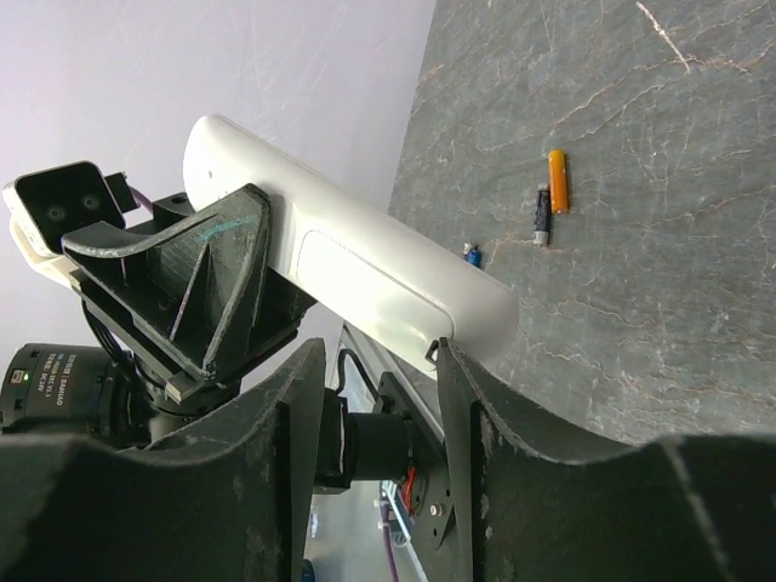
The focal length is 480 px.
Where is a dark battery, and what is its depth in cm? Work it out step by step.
Position in the image: (542, 218)
Edges: (540, 245), (545, 185)
Apparent size = sqrt((545 - 540)^2 + (245 - 185)^2) = 60 px
Real size ≈ 4.2 cm
Depth = focal length * real size / apparent size = 480 * 4.2 / 60 = 33.6 cm
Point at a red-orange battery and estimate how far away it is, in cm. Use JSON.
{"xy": [559, 184], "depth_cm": 30.7}
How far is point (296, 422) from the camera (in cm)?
10.0
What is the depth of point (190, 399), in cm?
20.2
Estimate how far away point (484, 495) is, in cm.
8.1
